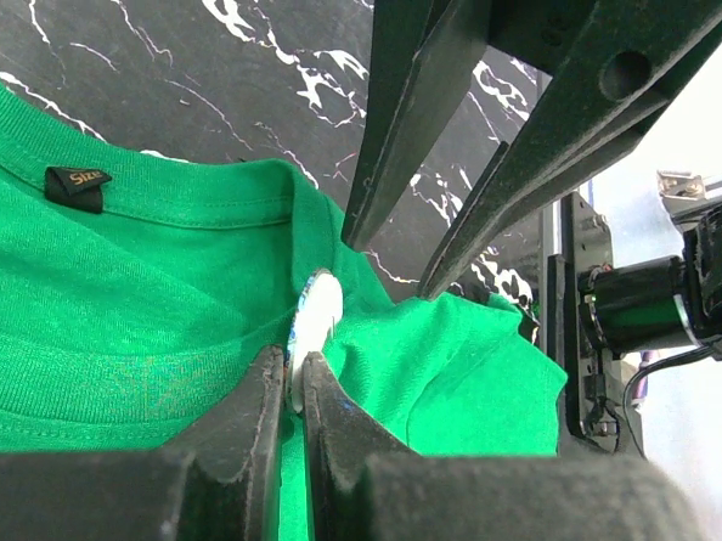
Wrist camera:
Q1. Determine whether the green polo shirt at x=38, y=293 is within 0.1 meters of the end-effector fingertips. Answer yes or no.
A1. Yes

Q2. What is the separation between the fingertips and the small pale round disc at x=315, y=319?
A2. Approximately 0.5 inches.

